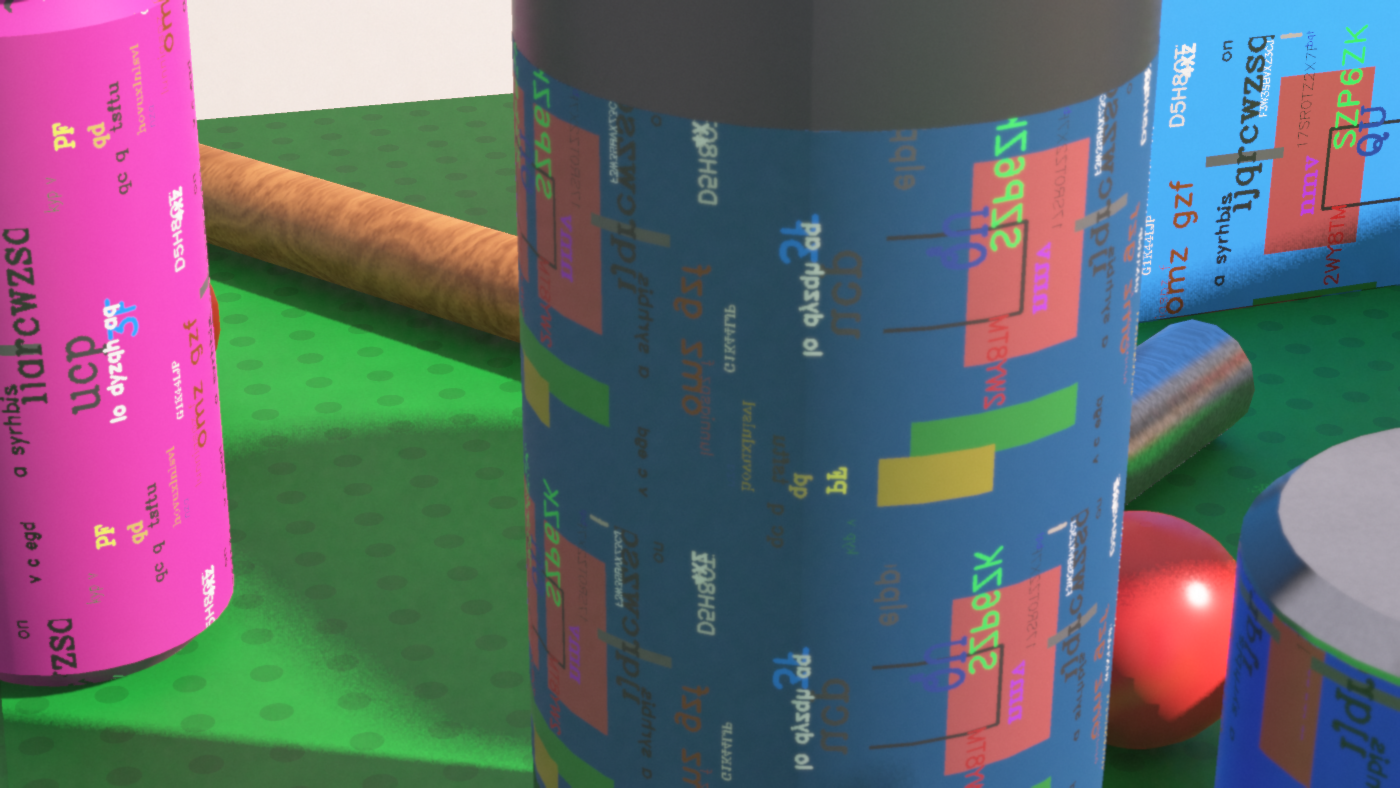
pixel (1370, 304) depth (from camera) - 67.5 cm
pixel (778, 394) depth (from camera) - 33.9 cm
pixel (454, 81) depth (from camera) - 102.9 cm
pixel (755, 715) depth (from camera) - 36.0 cm
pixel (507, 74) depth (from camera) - 103.5 cm
